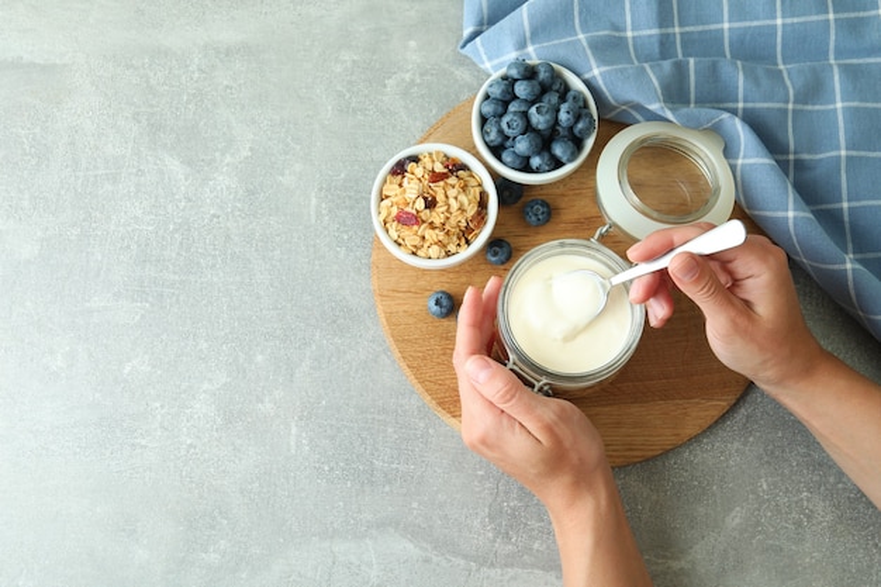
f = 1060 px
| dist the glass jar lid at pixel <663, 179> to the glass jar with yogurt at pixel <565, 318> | 13 cm |
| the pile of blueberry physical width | 8 cm |
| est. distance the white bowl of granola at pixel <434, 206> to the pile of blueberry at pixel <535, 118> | 9 cm |
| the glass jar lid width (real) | 10 cm |
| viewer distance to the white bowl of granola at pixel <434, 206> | 73 cm |
